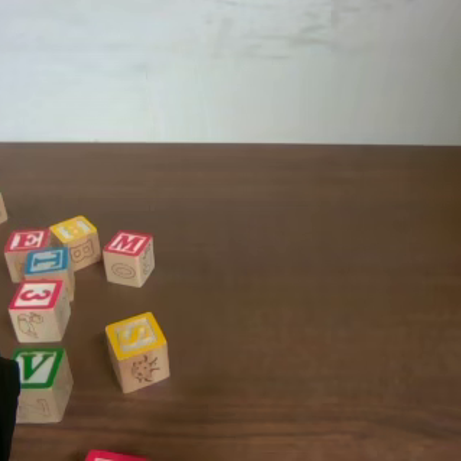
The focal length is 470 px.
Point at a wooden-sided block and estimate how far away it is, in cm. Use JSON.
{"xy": [46, 382], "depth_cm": 25.9}
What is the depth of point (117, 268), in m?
0.369
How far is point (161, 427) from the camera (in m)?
0.268
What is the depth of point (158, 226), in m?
0.454
